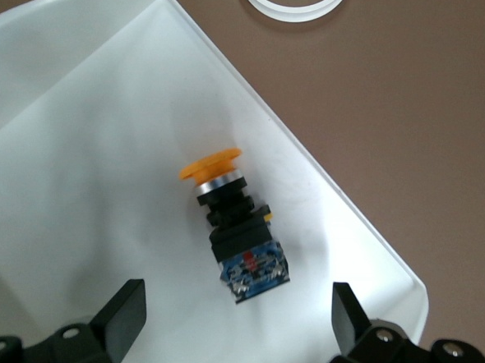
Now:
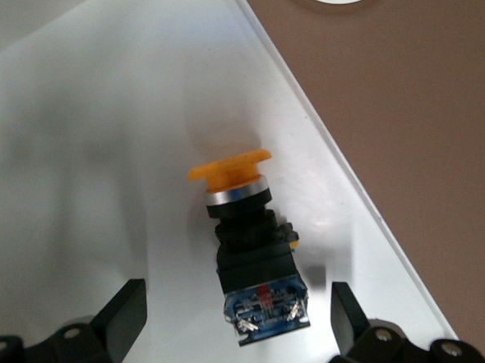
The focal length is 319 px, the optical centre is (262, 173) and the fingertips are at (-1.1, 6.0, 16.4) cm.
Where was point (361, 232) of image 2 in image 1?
[327, 206]
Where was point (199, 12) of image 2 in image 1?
[174, 53]
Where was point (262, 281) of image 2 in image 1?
[246, 249]
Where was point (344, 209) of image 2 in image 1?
[311, 188]
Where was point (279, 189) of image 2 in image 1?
[255, 179]
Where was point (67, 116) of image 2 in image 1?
[81, 151]
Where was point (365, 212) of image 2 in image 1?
[328, 188]
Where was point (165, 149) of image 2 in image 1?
[162, 161]
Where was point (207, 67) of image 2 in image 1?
[186, 93]
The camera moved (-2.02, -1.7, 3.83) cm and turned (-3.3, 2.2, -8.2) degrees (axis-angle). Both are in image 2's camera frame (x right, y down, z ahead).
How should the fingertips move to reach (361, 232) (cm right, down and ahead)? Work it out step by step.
Match in image 1: (327, 206)
Lens distortion: small
Corrected for the turn = (327, 206) rotated by (3.3, -2.2, 8.2) degrees = (310, 195)
Parallax in x = 310 − 361 = -51 px
Pixels from centre = 310 − 262 = 48 px
Depth = (focal length × move right − pixels from centre × move ahead) ÷ parallax = (319 × (-2.02) − 48 × 3.83) ÷ (-51) = (-644.38 − 183.84) ÷ (-51) = -828.22 ÷ (-51) = 16.2 cm
Right of the camera = (x − centre x) × depth ÷ focal length = (361 − 262) × 16.2 ÷ 319 = 5.0 cm
Down from the camera = (y − centre y) × depth ÷ focal length = (232 − 173) × 16.2 ÷ 319 = 3.0 cm
From the fingertips = (right, down, depth) − fingertips = (5.0, 3.0, 16.2) − (-1.1, 6.0, 16.4) = (6.1, -3.0, -0.2) cm
Between the fingers? no
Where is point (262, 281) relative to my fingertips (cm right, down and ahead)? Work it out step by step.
Match in image 1: (246, 249)
Lens distortion: small
Corrected for the turn = (246, 249) rotated by (3.3, -2.2, 8.2) degrees = (225, 226)
Parallax in y = 226 − 281 = -55 px
Pixels from centre = 226 − 173 = 53 px
Depth = (focal length × move down − pixels from centre × move ahead) ÷ parallax = (319 × (-1.7) − 53 × 3.83) ÷ (-55) = (-542.3 − 202.99) ÷ (-55) = -745.29 ÷ (-55) = 13.6 cm
Right of the camera = (x − centre x) × depth ÷ focal length = (262 − 262) × 13.6 ÷ 319 = 0.0 cm
Down from the camera = (y − centre y) × depth ÷ focal length = (281 − 173) × 13.6 ÷ 319 = 4.6 cm
From the fingertips = (right, down, depth) − fingertips = (0.0, 4.6, 13.6) − (-1.1, 6.0, 16.4) = (1.1, -1.4, -2.8) cm
Between the fingers? maybe
